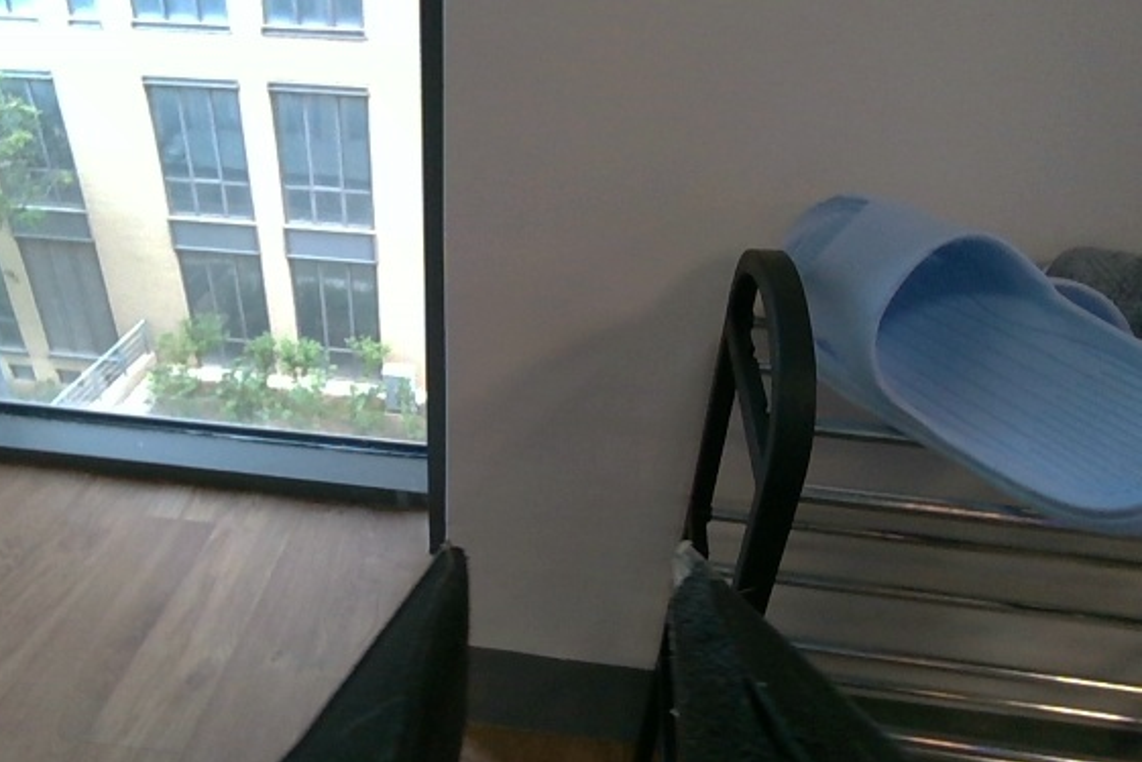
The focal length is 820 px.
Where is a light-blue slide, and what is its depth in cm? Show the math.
Pixel: (1008, 369)
Edges: (929, 445), (1033, 265)
Size in pixels = sqrt((1033 - 929)^2 + (445 - 265)^2) = 208 px
Actual size: about 9.8 cm
Depth = focal length * actual size / size in pixels = 820 * 9.8 / 208 = 38.6 cm
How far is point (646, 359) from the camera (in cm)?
56.8
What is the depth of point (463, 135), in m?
0.506
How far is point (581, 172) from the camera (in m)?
0.509
